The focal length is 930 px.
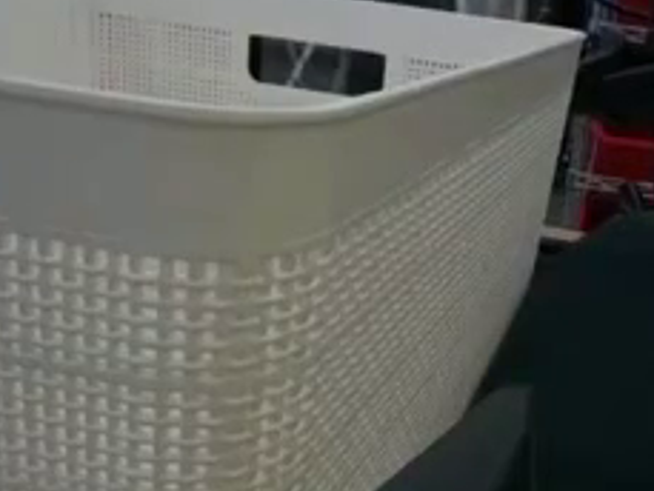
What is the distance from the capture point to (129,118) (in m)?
0.19

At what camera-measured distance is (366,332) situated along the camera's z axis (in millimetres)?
227

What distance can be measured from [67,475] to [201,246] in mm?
67

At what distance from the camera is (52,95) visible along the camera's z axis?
0.19 meters

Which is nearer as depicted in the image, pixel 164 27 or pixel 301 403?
pixel 301 403

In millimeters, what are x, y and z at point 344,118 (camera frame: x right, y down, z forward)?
(4, -24, 183)

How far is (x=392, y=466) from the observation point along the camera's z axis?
0.908 ft

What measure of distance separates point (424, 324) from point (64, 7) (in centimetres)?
36.1

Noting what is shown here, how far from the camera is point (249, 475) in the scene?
0.21 m

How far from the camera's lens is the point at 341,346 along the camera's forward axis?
213 millimetres

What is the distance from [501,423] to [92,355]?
0.434 feet

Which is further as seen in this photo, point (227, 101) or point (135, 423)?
point (227, 101)

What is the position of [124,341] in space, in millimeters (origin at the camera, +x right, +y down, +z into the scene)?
(-40, 20, 204)

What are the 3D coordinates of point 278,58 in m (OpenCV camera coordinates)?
(-0.024, -0.105, 0.545)

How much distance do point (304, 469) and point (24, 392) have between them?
61mm

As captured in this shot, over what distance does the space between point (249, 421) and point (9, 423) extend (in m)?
0.06

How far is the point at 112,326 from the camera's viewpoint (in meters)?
0.20

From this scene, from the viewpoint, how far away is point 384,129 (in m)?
0.20

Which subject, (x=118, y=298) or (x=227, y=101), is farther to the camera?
(x=227, y=101)

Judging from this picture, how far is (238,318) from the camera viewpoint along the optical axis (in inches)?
7.61

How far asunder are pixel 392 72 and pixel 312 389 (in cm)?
34.5
